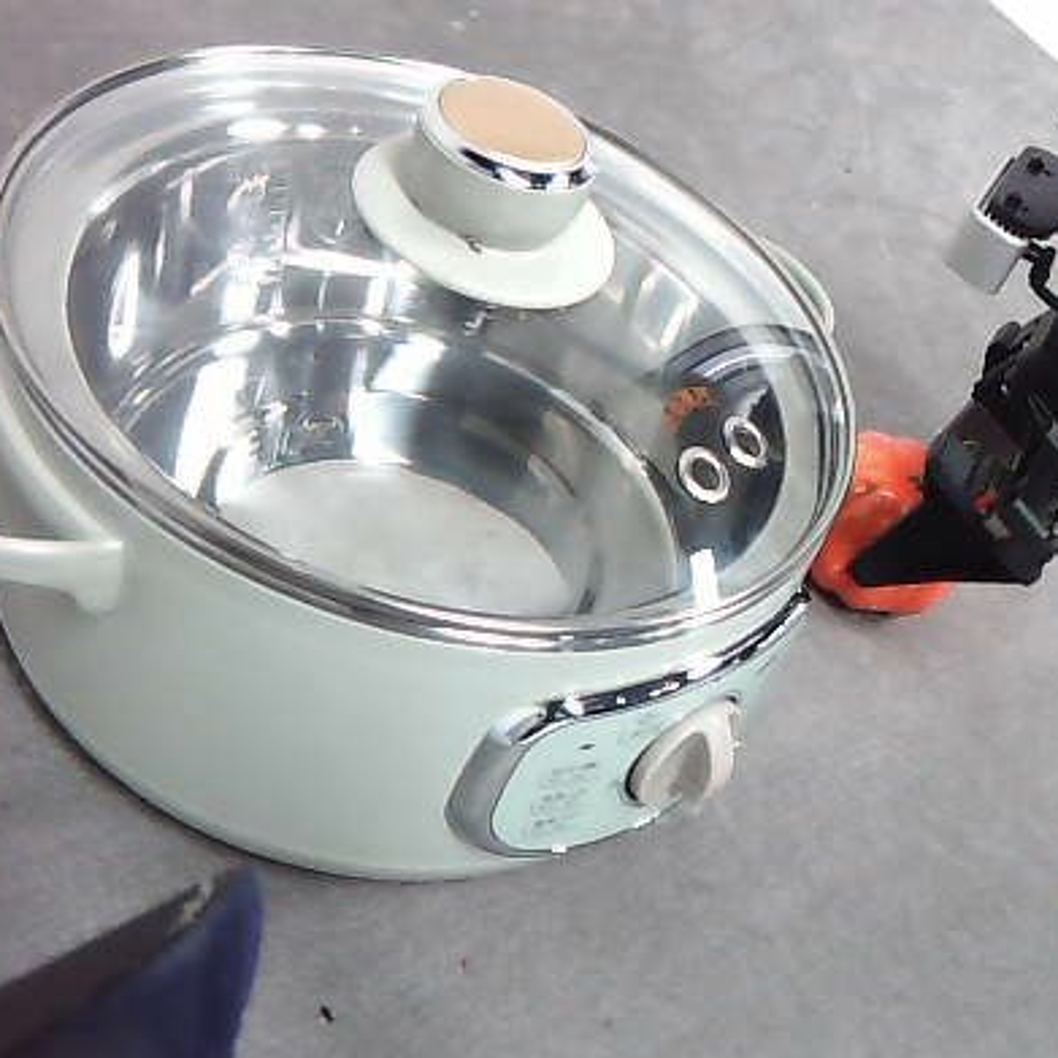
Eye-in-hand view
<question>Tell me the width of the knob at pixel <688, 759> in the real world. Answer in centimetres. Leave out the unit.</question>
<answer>3.4</answer>
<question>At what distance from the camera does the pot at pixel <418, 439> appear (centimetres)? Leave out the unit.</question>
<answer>47.7</answer>
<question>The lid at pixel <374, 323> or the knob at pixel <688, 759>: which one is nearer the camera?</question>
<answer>knob</answer>
